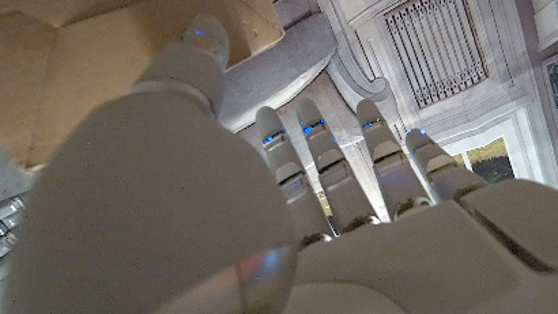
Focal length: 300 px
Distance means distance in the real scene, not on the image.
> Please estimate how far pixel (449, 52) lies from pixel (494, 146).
approx. 21 cm
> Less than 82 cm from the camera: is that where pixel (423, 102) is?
yep
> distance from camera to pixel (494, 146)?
approx. 57 cm
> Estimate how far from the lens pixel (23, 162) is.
approx. 14 cm
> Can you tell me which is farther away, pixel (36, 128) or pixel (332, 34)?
pixel (332, 34)
